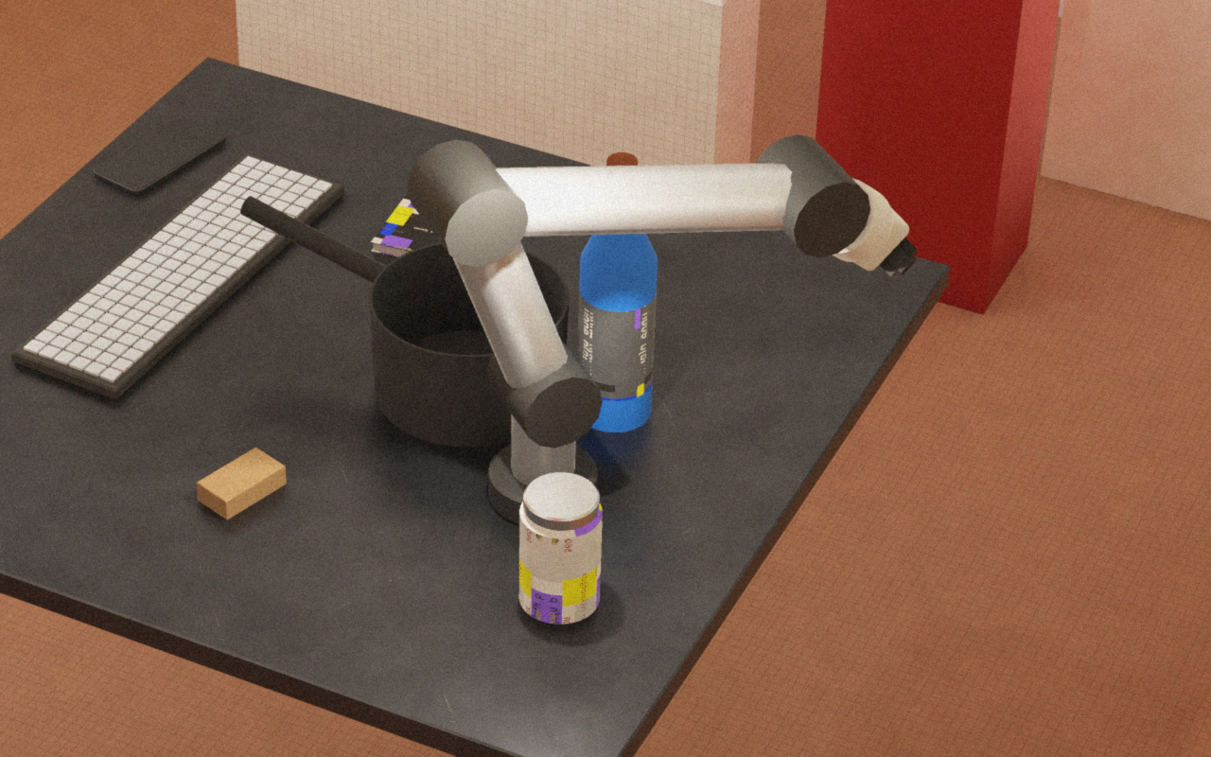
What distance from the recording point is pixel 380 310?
3.05 m

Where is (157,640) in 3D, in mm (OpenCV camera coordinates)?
(-415, 242, 2782)

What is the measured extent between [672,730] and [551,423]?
107.0 centimetres

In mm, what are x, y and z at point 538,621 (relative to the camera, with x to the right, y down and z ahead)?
(-62, 226, 2792)

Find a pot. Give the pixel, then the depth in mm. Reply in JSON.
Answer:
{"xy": [428, 320], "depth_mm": 3122}

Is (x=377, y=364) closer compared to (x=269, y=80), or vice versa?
(x=377, y=364)

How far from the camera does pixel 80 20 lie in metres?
5.16

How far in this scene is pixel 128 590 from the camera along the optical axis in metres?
2.81

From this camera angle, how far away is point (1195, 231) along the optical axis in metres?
4.73

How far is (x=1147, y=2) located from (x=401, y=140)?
159.0cm

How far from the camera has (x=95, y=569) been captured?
2.83 m

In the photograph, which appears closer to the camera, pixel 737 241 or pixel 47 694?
pixel 737 241

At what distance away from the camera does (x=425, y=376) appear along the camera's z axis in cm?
294.9

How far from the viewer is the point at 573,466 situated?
2906mm

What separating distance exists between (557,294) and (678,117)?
1328 mm

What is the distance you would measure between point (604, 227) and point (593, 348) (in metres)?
0.28

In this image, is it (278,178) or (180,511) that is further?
(278,178)

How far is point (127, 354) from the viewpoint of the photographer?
3.08 meters

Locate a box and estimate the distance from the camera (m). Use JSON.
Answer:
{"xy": [241, 483], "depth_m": 2.904}
